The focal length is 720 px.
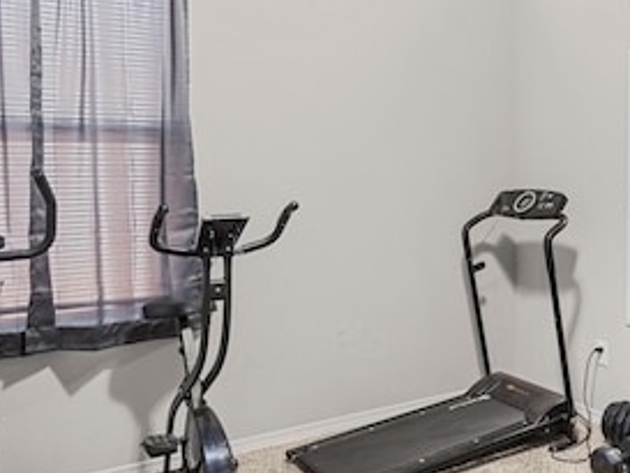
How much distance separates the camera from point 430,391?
410 centimetres

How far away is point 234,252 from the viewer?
9.68 ft

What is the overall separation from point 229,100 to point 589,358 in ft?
7.54

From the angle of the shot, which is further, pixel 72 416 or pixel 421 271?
pixel 421 271

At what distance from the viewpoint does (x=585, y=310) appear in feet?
12.5

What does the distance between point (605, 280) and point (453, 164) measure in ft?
3.42

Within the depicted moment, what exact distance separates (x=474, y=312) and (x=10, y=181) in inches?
96.2

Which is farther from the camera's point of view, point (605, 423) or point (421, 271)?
point (421, 271)

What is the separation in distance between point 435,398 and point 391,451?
2.71 ft

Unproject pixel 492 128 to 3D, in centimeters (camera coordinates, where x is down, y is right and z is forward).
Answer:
(-64, 105, 411)

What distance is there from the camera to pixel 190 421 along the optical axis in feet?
9.54

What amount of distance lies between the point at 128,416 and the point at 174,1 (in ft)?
5.95

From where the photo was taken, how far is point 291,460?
11.4 feet

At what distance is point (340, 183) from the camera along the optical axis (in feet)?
12.2

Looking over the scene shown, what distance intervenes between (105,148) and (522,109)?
2332 mm

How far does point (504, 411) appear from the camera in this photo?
3605 mm

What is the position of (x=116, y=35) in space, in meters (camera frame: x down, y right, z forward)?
(-0.85, -0.82, 3.13)

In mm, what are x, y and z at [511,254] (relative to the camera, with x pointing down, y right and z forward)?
(110, 1170, 4194)

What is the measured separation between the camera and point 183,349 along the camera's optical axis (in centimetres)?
322

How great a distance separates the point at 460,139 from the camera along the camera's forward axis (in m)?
4.02
